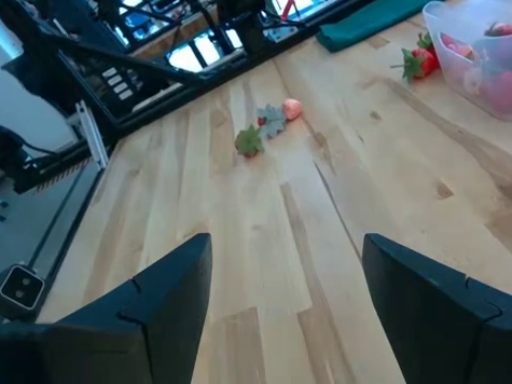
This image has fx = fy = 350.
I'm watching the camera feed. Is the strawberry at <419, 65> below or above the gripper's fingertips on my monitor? above
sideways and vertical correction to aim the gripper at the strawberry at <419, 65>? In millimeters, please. right: 163 millimetres; up: 49 millimetres
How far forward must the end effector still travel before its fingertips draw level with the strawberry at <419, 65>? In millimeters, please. 324 millimetres
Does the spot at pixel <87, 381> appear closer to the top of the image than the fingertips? no
